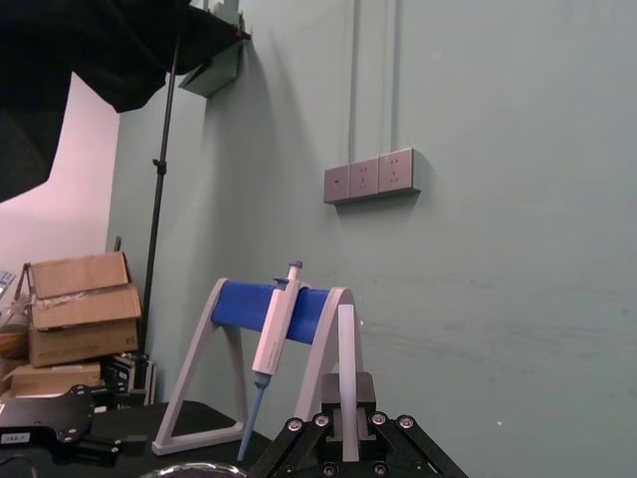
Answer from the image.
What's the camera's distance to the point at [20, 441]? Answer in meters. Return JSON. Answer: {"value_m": 0.357}
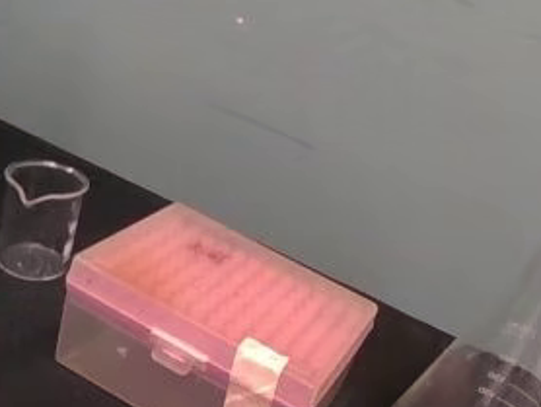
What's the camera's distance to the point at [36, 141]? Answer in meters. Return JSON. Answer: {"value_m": 0.513}
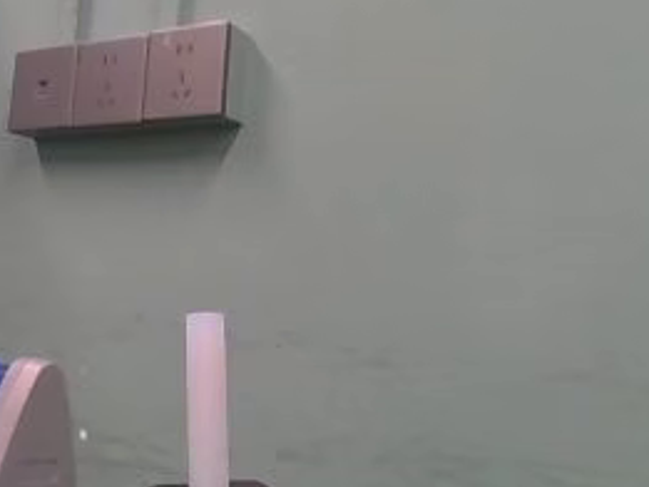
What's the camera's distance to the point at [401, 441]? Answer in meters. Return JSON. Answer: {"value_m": 0.771}
